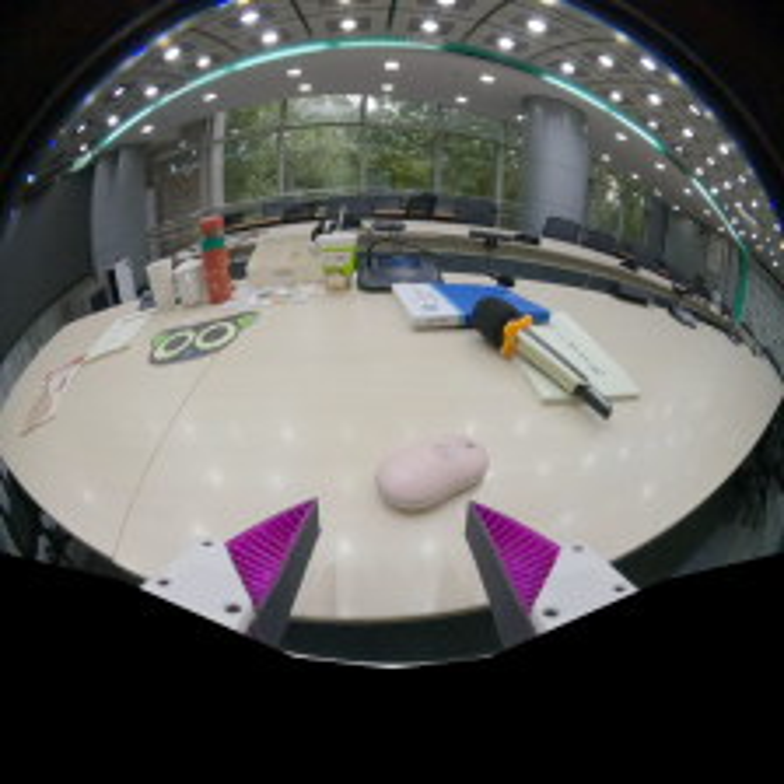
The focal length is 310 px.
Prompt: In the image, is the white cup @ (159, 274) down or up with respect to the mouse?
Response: up

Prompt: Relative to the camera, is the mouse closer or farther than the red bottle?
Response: closer

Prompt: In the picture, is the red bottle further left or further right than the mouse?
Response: left

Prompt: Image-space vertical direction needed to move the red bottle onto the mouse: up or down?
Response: down

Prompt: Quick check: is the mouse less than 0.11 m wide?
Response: yes

